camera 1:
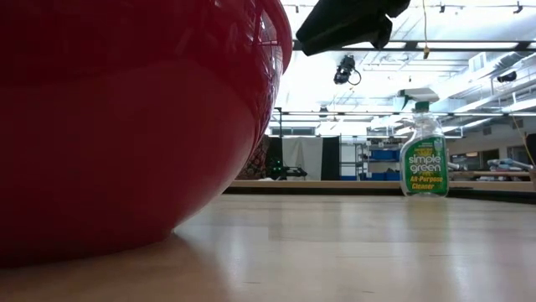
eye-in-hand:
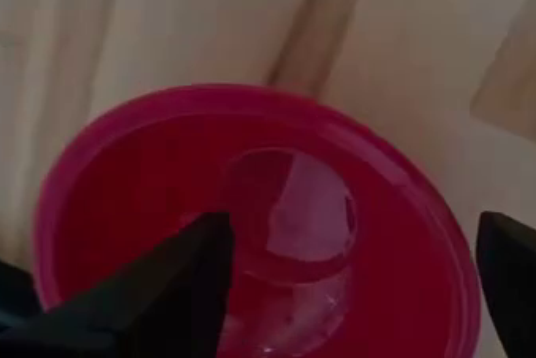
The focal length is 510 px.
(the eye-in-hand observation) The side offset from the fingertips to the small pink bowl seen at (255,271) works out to 3.1 cm to the left.
